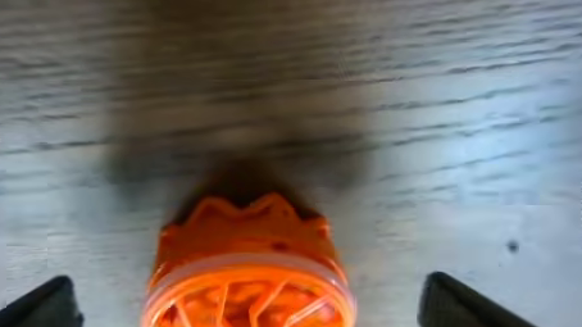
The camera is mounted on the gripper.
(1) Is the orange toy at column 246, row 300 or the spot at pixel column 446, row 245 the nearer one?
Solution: orange toy at column 246, row 300
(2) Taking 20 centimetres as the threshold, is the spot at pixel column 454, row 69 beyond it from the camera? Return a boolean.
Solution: False
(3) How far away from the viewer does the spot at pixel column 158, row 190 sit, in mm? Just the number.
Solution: 97
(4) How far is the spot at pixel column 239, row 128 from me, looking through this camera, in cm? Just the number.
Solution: 8.9
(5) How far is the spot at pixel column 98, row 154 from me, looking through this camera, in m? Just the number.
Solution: 0.089
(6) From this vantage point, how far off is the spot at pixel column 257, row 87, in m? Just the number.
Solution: 0.083
